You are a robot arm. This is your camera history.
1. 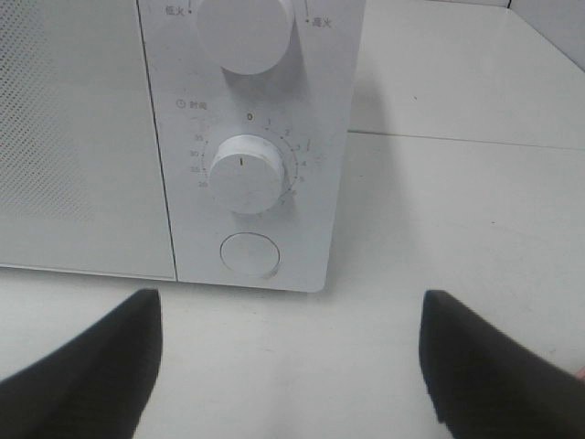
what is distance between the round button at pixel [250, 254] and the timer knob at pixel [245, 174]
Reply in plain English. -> Straight line: 7.2 centimetres.
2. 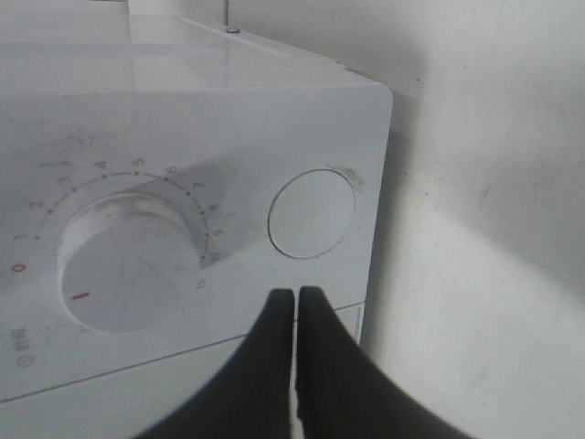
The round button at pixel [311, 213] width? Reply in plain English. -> Around 3.6 centimetres across.
